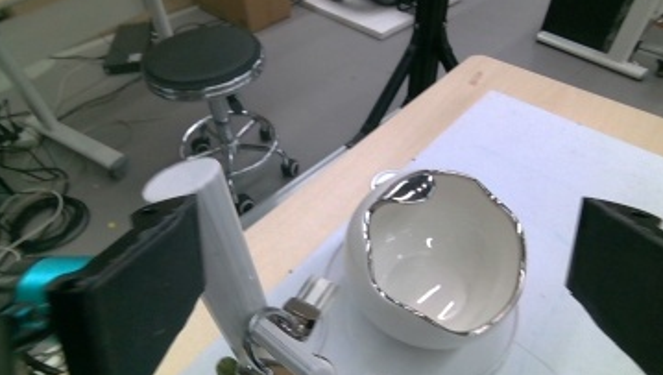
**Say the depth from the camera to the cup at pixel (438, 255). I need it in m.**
0.346 meters

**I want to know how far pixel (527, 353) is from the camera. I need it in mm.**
312 millimeters

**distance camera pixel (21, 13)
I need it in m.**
1.365 meters

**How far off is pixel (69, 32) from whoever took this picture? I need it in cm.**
149.4 centimeters

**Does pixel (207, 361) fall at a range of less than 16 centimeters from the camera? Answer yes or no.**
no

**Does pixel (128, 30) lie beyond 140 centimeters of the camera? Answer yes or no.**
yes

